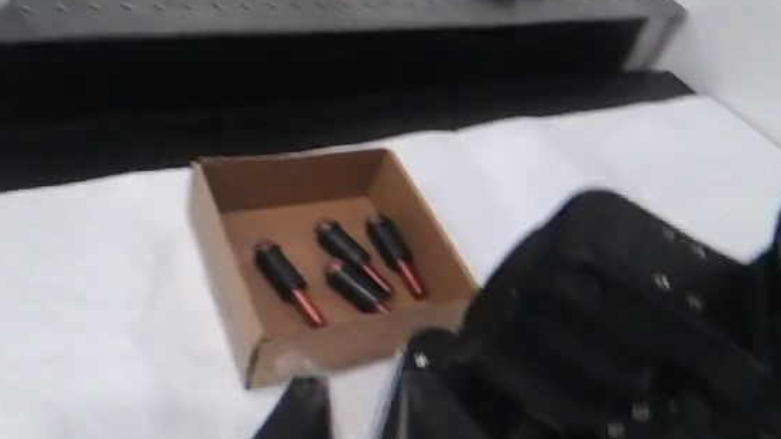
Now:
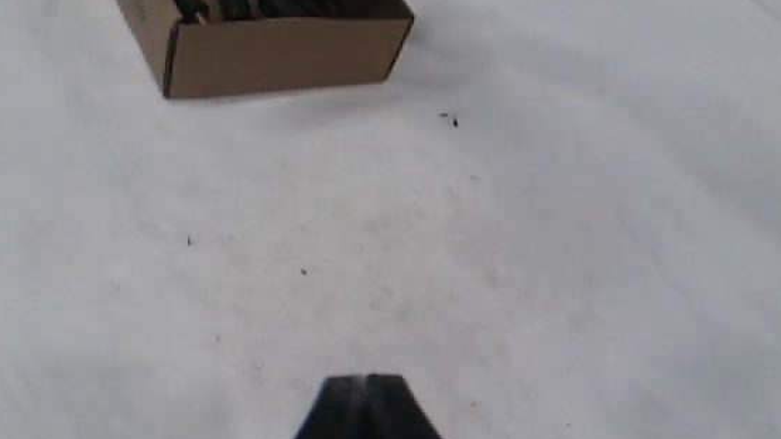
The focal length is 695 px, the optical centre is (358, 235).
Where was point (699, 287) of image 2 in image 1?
out of view
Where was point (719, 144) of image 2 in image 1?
out of view
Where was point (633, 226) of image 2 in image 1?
out of view
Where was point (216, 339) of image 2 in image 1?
out of view
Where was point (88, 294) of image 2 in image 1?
out of view
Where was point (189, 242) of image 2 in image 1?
out of view
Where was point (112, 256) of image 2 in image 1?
out of view
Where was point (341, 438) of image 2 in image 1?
on the gripper
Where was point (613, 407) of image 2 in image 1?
out of view
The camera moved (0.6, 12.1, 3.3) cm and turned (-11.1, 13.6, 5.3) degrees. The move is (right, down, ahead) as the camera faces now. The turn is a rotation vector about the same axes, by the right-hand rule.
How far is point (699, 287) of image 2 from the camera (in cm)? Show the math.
Match in image 1: out of view, so can't triangulate
Depth ≈ 43.2 cm
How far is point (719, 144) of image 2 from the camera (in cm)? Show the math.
Match in image 1: out of view, so can't triangulate
Depth ≈ 55.2 cm
